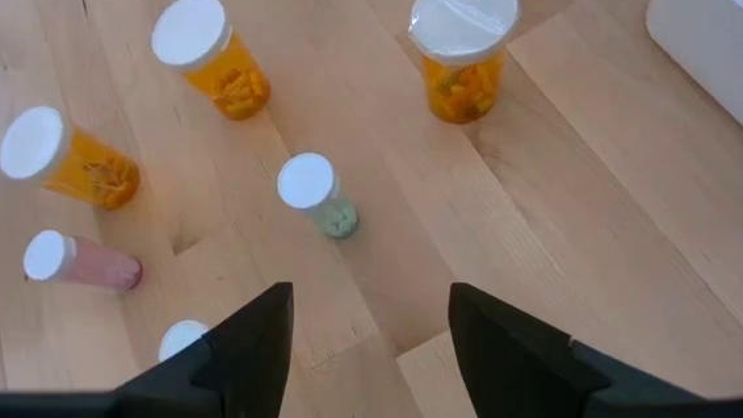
**Question:** what is distance of the bottle at column 313, row 195 to the camera
(Unit: m) Tell me briefly.
**Answer:** Roughly 0.185 metres.

**Question:** What planar move lines the claw up with the round white cap at column 36, row 141, no forward motion, in m? Tell me briefly.
**Answer:** About 0.176 metres left and 0.017 metres up.

**Question:** Along the line the hand is pointing, how far ahead of the fingertips does the round white cap at column 36, row 141 lie, in m? Tell me briefly.
**Answer:** 0.140 metres or so.

**Question:** To line the hand up with the bottle at column 313, row 195, how far left or right, and how far up or down, in m? Tell me briefly.
**Answer:** I'd say 0.019 metres left and 0.003 metres up.

